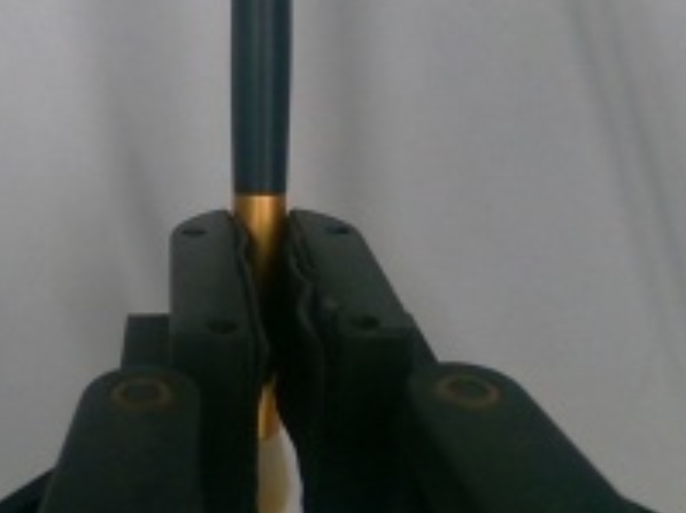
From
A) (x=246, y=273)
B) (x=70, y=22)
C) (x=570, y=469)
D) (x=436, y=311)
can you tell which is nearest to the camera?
(x=570, y=469)

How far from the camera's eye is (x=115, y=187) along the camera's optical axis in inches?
5.64

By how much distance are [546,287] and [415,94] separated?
0.047 meters

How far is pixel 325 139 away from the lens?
0.491 ft

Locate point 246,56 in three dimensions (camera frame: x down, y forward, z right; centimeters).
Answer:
(-2.3, 8.7, -1.1)

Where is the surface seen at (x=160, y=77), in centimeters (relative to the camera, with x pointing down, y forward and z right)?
(-3.5, 14.2, -3.6)

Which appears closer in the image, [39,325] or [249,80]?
[249,80]

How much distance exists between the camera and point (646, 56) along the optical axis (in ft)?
0.523

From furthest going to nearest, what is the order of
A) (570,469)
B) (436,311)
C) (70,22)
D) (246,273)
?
(436,311) → (70,22) → (246,273) → (570,469)

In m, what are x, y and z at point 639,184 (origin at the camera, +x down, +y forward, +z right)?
(-0.015, 0.163, 0.058)

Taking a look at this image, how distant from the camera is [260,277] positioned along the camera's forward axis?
9.4 centimetres

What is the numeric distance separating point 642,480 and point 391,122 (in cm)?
9.2

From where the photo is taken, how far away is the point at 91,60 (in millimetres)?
139

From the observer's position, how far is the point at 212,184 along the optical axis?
0.482 feet

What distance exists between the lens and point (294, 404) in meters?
0.087

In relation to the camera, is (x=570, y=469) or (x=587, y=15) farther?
(x=587, y=15)

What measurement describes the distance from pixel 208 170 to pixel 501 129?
59 mm

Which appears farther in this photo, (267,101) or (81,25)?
(81,25)

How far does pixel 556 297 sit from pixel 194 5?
9.3 cm

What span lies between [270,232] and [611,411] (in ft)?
0.343

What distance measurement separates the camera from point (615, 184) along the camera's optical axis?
16.2 centimetres

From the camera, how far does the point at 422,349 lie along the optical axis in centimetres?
8.1

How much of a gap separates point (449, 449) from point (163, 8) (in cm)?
10.8
